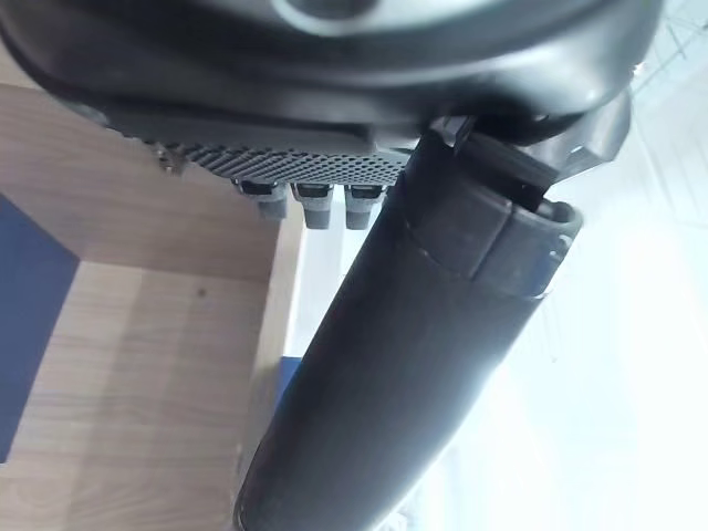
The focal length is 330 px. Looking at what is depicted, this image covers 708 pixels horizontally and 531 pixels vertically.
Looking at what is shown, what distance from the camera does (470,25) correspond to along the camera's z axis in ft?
0.117

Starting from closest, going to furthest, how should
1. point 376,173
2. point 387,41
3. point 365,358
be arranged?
point 387,41 < point 365,358 < point 376,173

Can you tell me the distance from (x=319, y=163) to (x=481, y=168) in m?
0.049

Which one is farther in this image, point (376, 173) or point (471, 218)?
point (376, 173)

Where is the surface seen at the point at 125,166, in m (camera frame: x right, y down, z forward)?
(-0.240, -0.118, 0.332)

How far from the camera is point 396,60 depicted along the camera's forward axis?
0.125ft

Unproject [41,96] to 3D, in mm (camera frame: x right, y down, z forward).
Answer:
(-261, -151, 261)

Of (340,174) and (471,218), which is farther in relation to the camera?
(340,174)

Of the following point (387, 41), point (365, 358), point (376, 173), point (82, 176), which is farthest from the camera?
point (82, 176)

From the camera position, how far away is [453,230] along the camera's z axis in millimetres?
50

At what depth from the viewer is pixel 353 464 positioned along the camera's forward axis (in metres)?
0.066

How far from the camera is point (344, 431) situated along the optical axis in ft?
0.213

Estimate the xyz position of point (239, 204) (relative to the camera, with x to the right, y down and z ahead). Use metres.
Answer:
(-0.145, -0.092, 0.380)

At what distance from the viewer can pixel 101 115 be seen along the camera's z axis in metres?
0.049

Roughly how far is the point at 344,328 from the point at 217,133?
1.53 inches

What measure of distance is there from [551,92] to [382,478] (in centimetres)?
7.1

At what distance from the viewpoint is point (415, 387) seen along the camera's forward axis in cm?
5.8

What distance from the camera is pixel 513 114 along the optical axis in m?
0.047

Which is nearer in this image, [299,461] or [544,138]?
[544,138]

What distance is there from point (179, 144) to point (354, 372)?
0.169 ft

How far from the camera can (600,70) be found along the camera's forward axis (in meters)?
0.041

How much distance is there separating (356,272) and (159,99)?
1.52 inches

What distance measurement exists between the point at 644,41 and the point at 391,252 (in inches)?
1.67
